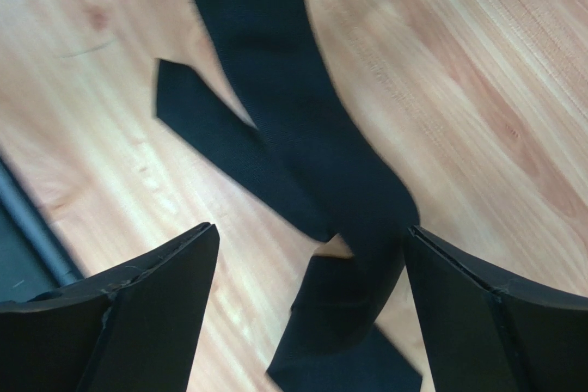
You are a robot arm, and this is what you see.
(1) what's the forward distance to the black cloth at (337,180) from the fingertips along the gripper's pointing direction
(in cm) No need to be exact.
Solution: Around 5 cm to go.
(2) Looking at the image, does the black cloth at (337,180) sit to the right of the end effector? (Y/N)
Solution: Y.
